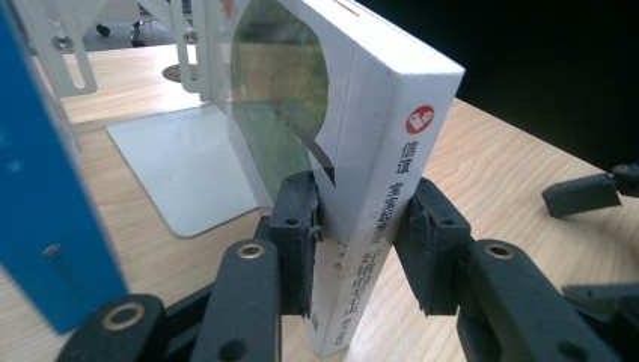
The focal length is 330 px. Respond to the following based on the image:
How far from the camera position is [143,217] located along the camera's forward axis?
0.184 m

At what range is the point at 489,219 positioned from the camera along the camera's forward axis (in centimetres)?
22.7

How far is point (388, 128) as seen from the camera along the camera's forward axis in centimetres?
6.4

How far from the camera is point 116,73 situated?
315mm

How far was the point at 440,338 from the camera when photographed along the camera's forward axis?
155 mm

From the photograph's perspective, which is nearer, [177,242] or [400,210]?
[400,210]

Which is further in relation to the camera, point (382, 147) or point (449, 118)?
point (449, 118)

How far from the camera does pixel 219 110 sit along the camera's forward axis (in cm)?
28.0

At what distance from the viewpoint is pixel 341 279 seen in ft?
0.304

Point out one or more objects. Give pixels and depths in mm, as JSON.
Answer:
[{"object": "grey base plate", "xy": [189, 165], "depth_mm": 222}, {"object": "white book", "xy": [377, 151], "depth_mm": 68}]

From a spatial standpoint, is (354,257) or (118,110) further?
(118,110)

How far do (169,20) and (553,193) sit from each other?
1.001ft

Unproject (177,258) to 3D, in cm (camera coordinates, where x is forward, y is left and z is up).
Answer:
(16.8, 7.4, -4.0)

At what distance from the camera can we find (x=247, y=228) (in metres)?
0.189

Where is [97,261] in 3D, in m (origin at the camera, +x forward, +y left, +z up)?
(0.124, 0.085, -0.031)

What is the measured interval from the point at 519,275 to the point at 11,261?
0.461ft

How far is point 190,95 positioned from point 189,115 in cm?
4.0
